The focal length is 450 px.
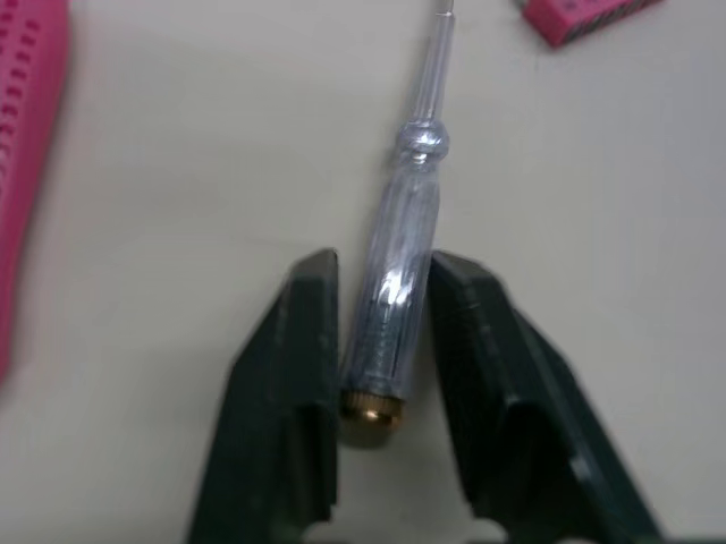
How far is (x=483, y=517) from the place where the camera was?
0.068 meters

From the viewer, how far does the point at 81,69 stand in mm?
112

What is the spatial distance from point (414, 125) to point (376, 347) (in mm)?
54

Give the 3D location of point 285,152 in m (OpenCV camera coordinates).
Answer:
(-0.019, -0.029, 0.109)

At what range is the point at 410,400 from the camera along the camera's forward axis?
88 millimetres

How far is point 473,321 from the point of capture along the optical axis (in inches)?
2.73

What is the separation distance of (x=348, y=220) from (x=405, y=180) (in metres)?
0.016

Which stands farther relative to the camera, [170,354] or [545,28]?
[545,28]

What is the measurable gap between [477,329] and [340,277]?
0.125ft

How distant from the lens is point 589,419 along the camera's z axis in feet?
0.199

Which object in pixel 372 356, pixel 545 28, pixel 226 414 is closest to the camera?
pixel 226 414

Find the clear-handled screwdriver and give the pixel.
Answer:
(399, 266)

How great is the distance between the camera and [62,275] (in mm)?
95

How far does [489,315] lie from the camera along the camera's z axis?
6.9 centimetres

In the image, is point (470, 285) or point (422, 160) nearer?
point (470, 285)

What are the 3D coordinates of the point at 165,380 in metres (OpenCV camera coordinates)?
(-0.040, 0.022, 0.088)

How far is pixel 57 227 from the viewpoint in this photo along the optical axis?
3.85 inches

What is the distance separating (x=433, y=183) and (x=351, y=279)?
0.096 feet
